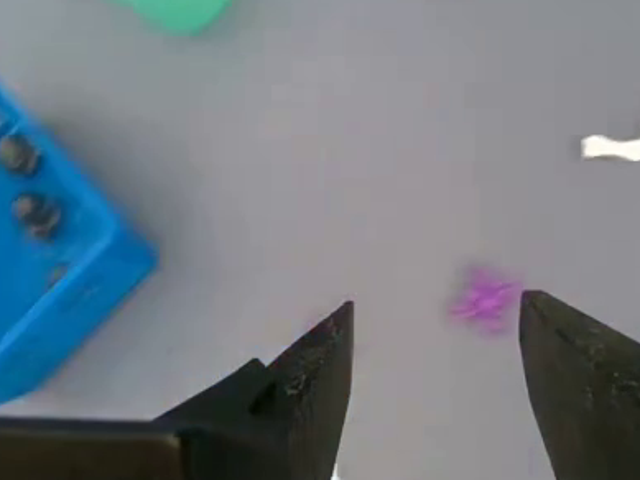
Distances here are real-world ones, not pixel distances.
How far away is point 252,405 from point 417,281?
169mm

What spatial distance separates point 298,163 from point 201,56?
83 millimetres

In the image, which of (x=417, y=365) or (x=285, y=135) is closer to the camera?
(x=417, y=365)

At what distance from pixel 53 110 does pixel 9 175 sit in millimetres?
40

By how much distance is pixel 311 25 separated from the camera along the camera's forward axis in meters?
0.268

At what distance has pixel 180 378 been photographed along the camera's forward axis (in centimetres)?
24.4

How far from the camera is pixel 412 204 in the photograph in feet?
0.767

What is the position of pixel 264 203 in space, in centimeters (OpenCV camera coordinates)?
(-2.5, -1.7, 25.3)

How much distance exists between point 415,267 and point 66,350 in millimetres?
162

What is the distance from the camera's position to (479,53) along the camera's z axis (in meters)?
0.242

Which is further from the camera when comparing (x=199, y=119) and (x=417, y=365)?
(x=199, y=119)

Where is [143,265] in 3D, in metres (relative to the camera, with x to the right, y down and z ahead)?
(-0.079, 0.011, 0.252)

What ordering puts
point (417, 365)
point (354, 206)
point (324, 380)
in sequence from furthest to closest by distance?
point (354, 206)
point (417, 365)
point (324, 380)

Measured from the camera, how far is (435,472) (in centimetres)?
20.7

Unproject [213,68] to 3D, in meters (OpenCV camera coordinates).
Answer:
(-0.054, -0.088, 0.278)

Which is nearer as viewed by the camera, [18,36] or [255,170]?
[255,170]

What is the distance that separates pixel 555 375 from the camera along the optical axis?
0.269 ft

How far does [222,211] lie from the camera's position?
25.7 cm

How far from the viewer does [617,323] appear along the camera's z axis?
0.660 feet

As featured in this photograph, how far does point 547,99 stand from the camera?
22.8cm

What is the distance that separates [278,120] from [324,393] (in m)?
0.199

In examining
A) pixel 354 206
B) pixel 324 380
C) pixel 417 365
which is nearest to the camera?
pixel 324 380

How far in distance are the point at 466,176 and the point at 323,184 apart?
65mm
